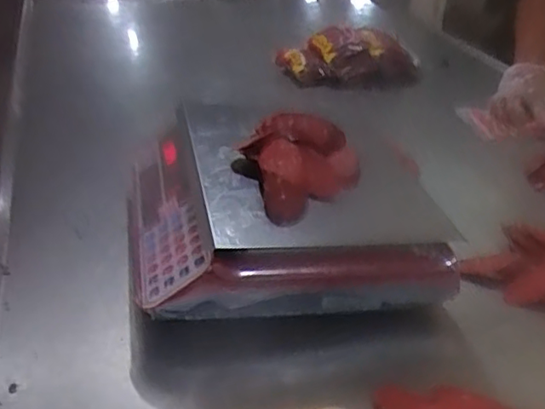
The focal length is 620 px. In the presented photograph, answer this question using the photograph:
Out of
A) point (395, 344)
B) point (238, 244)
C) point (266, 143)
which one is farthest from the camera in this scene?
point (266, 143)

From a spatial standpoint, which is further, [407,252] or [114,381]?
[407,252]

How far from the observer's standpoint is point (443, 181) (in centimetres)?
118.8

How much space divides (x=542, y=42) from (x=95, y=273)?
1.185 meters

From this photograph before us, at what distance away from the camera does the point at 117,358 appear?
1.977ft

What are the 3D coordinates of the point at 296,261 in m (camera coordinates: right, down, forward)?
(0.024, 0.056, 0.612)

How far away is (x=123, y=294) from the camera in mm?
657

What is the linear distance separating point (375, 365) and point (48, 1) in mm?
1535

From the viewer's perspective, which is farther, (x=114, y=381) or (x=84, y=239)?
(x=84, y=239)

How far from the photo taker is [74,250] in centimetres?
72.6

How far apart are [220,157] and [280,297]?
18.4 centimetres

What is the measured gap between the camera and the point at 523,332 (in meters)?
0.679

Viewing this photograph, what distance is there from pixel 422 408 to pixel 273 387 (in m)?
0.157

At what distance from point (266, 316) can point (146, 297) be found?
4.66 inches

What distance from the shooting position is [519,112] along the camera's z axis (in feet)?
3.989

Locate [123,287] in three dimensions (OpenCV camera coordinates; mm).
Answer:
(-159, 88, 664)

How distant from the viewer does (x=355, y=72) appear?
1392 millimetres

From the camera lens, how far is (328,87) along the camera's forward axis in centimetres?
134.4

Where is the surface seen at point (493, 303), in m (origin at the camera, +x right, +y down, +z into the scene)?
(0.250, 0.112, 0.706)

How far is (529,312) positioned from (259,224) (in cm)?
33.3

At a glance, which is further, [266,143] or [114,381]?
[266,143]

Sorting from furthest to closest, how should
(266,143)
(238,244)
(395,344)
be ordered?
(266,143), (395,344), (238,244)

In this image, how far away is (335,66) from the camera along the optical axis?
4.428 ft
